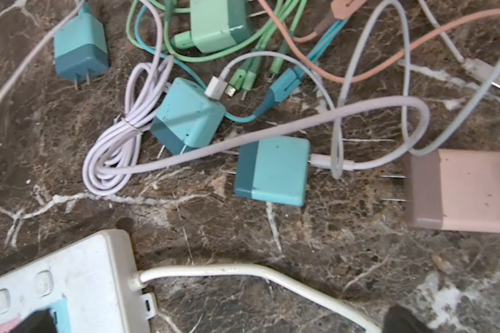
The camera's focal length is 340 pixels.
(1) If the image is given a quarter turn counterclockwise, would the teal plug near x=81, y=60 end up below or above the green adapter near x=221, y=27?
A. below
B. above
Solution: A
(2) Viewing this photo the right way up, on which side of the teal plug does the teal adapter near x=274, y=160 appear: left or right?
A. left
B. right
Solution: B
